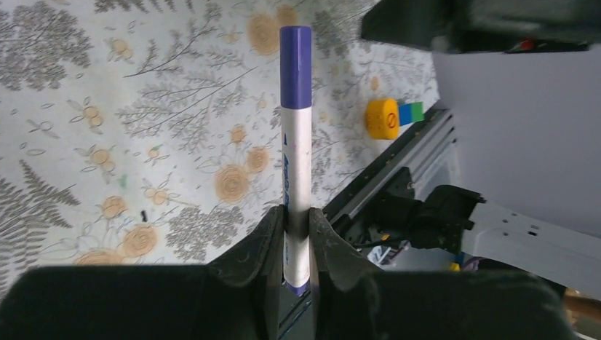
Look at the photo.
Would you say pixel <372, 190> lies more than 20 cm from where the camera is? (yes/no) yes
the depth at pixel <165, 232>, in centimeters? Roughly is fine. 30 cm
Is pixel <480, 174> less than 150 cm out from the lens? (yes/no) yes
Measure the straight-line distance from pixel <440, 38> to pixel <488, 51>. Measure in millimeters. 31 mm
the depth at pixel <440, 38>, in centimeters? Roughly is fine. 20 cm
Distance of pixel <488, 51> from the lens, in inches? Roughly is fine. 8 in
